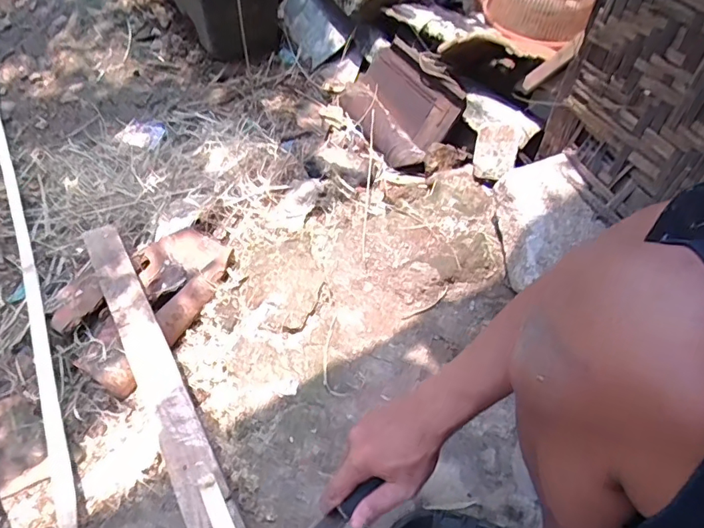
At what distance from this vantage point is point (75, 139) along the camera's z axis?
110.1 centimetres

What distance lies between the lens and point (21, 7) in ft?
4.368

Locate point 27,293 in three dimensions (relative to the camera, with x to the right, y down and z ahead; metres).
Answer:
(-0.559, 0.051, 0.881)

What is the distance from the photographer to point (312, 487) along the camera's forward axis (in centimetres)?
65.1

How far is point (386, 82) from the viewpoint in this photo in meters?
1.148

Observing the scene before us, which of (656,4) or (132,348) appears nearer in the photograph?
(656,4)

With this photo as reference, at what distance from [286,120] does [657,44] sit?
0.731m

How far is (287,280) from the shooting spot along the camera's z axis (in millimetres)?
860

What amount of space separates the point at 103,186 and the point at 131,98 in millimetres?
267

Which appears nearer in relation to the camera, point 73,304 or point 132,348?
point 132,348

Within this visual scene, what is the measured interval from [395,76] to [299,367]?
0.695 m

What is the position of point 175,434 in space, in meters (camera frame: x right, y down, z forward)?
(-0.222, 0.214, 0.642)

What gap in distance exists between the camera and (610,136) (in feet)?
2.563

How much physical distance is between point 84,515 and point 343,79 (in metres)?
1.018

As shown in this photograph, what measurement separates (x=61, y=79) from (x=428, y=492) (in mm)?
1220

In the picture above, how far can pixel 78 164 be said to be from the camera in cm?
106.0

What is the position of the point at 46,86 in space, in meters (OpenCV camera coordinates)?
(-0.721, -0.420, 1.205)

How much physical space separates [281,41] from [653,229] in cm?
114.4

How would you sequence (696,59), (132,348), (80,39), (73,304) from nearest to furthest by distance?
(696,59) → (132,348) → (73,304) → (80,39)

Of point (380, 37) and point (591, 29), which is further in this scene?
point (380, 37)

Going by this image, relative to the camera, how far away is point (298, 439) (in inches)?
27.26

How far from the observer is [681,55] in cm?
63.8

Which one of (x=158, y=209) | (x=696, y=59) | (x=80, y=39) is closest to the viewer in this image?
(x=696, y=59)
